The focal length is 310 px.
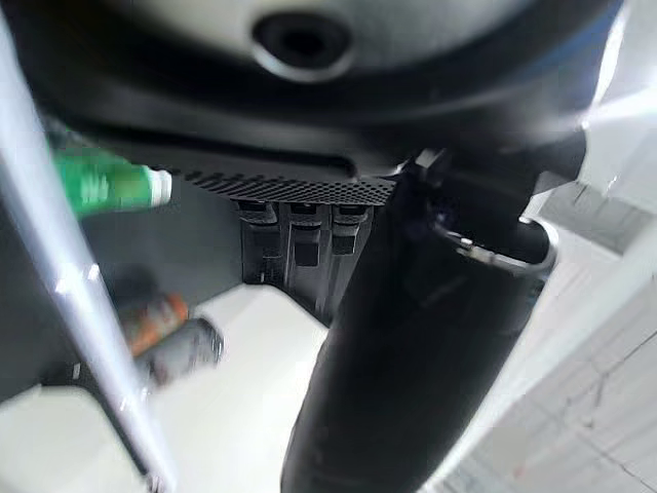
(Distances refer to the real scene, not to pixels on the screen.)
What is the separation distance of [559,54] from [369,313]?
5.1 centimetres

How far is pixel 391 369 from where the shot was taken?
0.07 metres

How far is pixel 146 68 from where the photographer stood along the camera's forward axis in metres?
0.05

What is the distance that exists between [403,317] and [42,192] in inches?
9.40

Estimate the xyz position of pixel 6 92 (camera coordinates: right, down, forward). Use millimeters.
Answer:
(-163, -81, 146)

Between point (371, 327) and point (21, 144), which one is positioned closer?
point (371, 327)

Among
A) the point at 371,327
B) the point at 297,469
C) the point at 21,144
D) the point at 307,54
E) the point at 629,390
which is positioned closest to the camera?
the point at 307,54

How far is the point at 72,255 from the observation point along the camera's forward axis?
24.3 cm

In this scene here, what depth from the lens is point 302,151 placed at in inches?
2.43

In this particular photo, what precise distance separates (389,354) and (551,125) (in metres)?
0.05

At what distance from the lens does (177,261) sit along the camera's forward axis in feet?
1.91

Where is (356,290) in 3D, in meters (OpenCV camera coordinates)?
(0.003, 0.007, 0.068)

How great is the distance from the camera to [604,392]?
179.6 cm

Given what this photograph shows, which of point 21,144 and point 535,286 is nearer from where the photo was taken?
point 535,286

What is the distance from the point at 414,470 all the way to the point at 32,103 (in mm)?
244

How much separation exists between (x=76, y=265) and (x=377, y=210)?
0.818 ft

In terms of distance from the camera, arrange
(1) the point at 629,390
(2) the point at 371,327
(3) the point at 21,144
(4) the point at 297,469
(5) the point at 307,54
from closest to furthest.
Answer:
(5) the point at 307,54
(2) the point at 371,327
(4) the point at 297,469
(3) the point at 21,144
(1) the point at 629,390

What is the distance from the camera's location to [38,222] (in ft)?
0.66

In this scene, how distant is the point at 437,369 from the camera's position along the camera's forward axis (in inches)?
2.50

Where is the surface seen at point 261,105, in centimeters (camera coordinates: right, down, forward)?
(-1.4, -2.5, 5.2)

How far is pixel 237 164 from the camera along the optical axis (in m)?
0.07

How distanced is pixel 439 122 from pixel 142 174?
28.0cm

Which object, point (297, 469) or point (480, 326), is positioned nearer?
point (480, 326)
